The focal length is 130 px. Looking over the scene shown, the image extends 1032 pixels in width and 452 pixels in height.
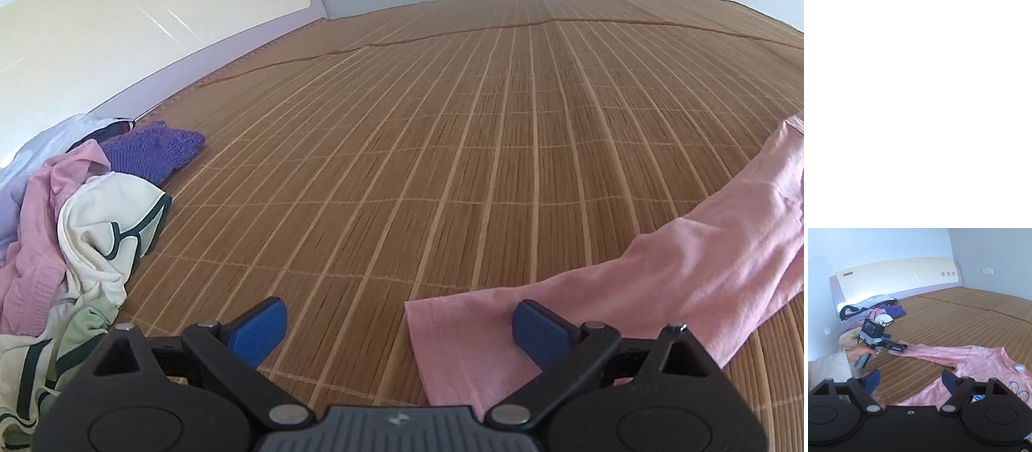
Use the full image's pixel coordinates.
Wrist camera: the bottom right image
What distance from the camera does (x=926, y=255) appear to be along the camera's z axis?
1498mm

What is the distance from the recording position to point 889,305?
1.193 m

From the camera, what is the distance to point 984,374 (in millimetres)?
324

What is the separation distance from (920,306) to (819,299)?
1.034 meters

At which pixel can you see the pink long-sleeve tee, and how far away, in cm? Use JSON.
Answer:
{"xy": [989, 366], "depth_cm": 34.0}

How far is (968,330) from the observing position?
22.69 inches

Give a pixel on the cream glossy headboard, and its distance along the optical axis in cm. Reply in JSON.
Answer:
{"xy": [898, 274], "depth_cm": 131.0}

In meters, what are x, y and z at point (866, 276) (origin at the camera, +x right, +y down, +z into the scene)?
(-0.541, -0.665, 1.129)

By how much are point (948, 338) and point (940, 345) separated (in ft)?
0.211

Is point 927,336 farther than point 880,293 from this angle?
No

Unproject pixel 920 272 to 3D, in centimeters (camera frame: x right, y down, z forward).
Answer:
(1.1, -84.8, 144.6)

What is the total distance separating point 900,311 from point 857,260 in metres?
0.834

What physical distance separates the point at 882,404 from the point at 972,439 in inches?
12.51

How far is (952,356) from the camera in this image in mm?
406

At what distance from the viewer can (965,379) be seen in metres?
0.088

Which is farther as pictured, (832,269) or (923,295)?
(923,295)

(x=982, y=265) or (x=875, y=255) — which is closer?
(x=875, y=255)

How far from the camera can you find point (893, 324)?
76.9 centimetres

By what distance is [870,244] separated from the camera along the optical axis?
1.051 meters
